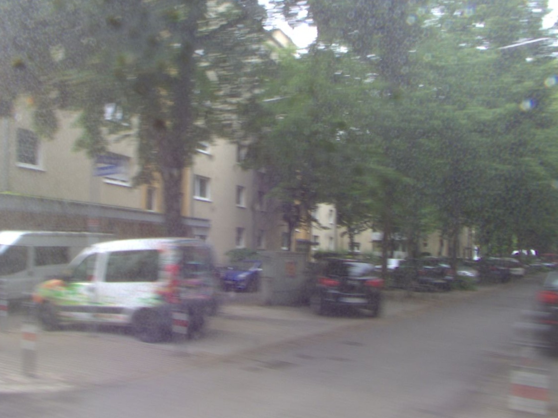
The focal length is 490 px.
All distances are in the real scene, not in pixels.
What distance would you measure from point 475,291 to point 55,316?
63.6ft

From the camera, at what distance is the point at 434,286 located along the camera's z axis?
2207 cm

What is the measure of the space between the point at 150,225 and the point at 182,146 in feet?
43.0

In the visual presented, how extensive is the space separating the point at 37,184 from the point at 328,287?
40.2 ft

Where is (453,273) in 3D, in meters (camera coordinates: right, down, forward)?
(8.05, 2.97, 24.03)

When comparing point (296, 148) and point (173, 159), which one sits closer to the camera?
point (173, 159)

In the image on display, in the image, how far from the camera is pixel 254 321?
11.1 metres

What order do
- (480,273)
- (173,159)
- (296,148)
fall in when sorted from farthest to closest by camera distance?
(480,273), (296,148), (173,159)

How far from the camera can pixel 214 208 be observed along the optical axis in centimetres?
3041

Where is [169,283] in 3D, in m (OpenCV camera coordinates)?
(-1.84, 1.21, 8.02)

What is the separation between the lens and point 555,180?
1220 inches

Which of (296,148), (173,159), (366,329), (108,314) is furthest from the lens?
(296,148)

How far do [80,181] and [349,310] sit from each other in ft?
41.4

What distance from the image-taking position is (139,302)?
322 inches

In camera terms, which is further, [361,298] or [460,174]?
[460,174]

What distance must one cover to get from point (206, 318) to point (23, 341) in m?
3.14

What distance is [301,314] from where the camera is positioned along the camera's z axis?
1283cm

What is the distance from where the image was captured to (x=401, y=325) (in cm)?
1149

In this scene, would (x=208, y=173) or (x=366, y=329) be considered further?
(x=208, y=173)

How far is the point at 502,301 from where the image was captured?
63.6 ft

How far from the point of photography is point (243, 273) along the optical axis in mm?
22801

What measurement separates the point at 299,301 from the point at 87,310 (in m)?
8.57

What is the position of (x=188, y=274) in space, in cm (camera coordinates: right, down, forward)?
(-169, 117, 896)
